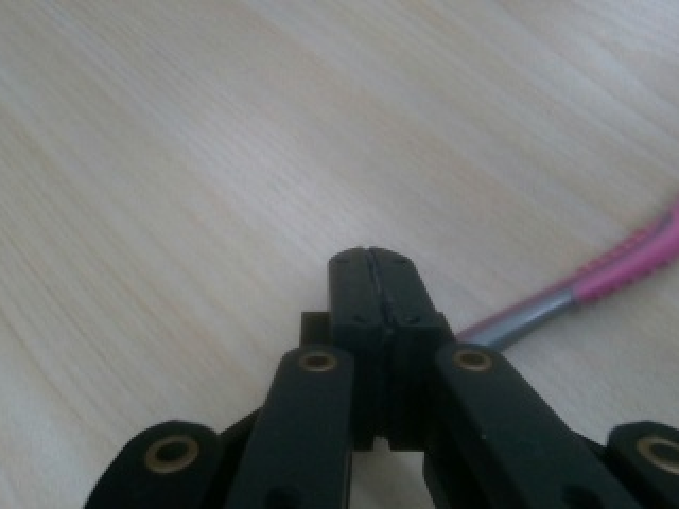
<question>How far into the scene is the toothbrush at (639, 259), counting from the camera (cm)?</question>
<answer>Depth: 12.2 centimetres.</answer>
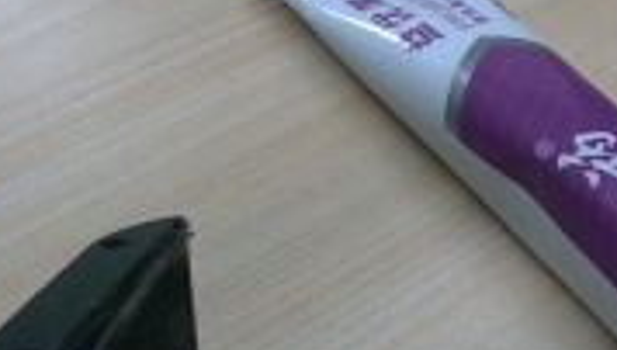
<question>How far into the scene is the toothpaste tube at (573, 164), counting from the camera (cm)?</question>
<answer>Depth: 12.6 centimetres.</answer>
